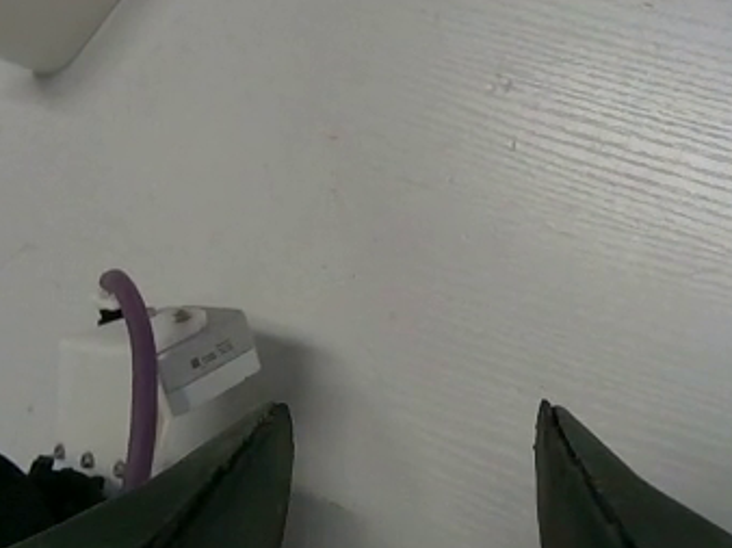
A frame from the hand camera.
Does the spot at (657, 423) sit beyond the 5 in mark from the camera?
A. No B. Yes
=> B
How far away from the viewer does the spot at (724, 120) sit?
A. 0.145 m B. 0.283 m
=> B
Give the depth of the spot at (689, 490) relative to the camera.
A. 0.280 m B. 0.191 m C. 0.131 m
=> A
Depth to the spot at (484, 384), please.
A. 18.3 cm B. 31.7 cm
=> B
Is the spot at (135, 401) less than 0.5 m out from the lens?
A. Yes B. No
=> A
